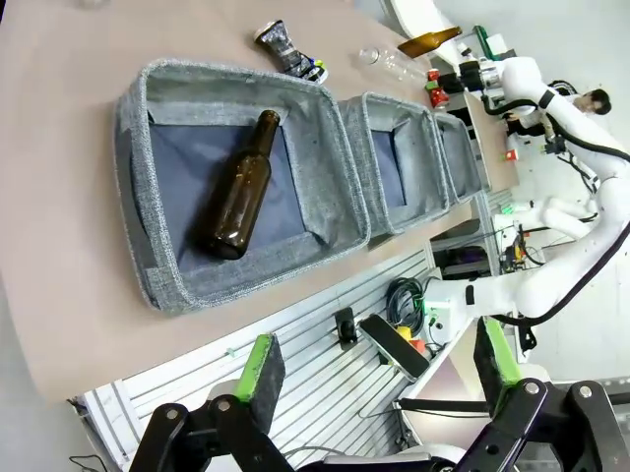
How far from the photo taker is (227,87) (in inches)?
14.37

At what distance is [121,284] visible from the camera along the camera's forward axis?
0.305 m

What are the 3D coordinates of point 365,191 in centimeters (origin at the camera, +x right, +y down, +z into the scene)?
(7.3, -7.2, 50.9)

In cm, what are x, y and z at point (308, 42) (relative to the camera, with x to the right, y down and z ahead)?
(-1.2, -36.7, 59.0)

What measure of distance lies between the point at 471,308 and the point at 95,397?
2.989 ft

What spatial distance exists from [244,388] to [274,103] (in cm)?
42.2

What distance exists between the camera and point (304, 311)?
683 millimetres

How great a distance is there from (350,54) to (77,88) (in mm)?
577

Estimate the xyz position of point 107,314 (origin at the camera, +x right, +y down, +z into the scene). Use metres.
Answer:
(-0.193, 0.068, 0.290)

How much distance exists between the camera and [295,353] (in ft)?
2.112

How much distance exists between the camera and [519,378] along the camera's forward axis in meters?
0.092

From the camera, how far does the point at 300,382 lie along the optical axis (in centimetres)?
64.2

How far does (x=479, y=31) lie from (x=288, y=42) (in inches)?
68.86

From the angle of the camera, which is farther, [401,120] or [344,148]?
[401,120]

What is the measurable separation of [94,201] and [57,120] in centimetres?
9.2

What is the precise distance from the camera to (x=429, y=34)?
83.0 centimetres

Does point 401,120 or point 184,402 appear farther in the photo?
point 401,120

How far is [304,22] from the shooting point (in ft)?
1.946

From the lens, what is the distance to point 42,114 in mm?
257

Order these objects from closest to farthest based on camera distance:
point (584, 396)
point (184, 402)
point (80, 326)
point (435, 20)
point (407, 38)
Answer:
point (584, 396)
point (80, 326)
point (184, 402)
point (407, 38)
point (435, 20)

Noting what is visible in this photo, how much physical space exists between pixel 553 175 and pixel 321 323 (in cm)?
283.1

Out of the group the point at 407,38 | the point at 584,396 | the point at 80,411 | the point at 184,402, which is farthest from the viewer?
the point at 407,38

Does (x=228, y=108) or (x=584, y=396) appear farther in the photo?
(x=228, y=108)
